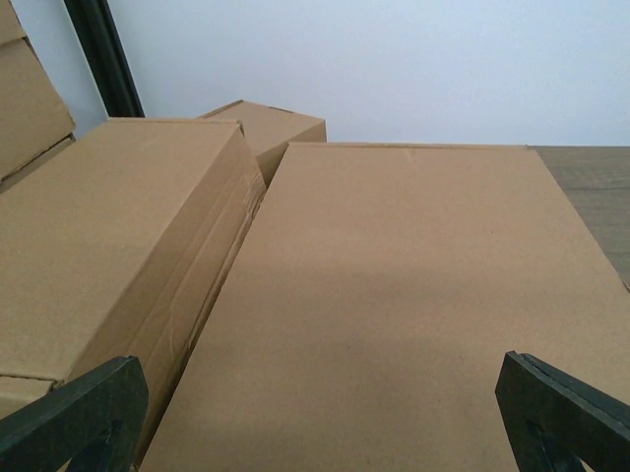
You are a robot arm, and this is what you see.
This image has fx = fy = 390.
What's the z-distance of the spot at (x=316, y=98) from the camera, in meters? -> The spot at (x=316, y=98) has a depth from the camera of 0.442 meters.
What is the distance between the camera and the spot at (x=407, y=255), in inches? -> The estimated depth of the spot at (x=407, y=255) from the camera is 7.6 inches.
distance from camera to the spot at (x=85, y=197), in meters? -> Along the camera's viewing axis, the spot at (x=85, y=197) is 0.173 meters out.
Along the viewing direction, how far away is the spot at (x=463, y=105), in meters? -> The spot at (x=463, y=105) lies at roughly 0.430 meters from the camera.
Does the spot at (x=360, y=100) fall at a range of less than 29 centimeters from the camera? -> no
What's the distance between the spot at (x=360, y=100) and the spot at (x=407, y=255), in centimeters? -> The distance from the spot at (x=360, y=100) to the spot at (x=407, y=255) is 29.5 centimeters.
